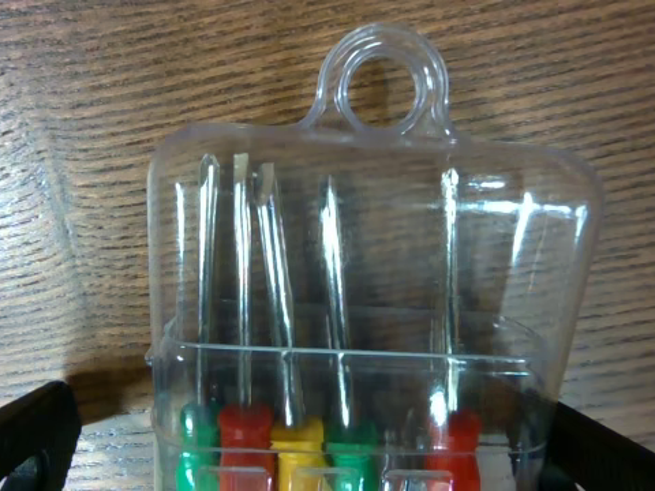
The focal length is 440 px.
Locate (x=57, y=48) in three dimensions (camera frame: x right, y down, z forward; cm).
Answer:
(-4.9, -3.6, 7.6)

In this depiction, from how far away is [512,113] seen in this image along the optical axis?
8.7 cm

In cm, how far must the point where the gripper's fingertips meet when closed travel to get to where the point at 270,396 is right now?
1.0

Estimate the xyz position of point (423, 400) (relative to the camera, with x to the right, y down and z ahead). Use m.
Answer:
(0.019, 0.031, 0.090)

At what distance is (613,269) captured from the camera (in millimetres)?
97

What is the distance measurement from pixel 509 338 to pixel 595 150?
4.1cm

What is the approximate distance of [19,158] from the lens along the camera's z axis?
0.080 meters

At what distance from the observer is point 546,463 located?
0.085 meters

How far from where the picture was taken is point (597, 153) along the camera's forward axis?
9.0 cm

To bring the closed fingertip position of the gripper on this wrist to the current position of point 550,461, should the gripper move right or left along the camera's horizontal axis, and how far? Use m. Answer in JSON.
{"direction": "right", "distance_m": 0.049}

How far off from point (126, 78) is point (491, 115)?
0.069 m

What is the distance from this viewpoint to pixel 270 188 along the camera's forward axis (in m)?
0.085

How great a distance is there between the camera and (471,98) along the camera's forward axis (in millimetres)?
86

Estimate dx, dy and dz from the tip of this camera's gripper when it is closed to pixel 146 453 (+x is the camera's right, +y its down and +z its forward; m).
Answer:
(-0.033, 0.013, 0.003)

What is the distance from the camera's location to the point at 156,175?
0.274ft

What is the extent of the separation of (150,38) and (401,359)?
0.078m

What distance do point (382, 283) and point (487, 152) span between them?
1.28 inches

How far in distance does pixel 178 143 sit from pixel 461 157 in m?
0.055

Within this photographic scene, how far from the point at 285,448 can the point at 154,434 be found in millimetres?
32

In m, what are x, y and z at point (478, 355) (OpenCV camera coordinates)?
(0.031, 0.023, 0.094)

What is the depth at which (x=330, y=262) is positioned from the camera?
0.292ft
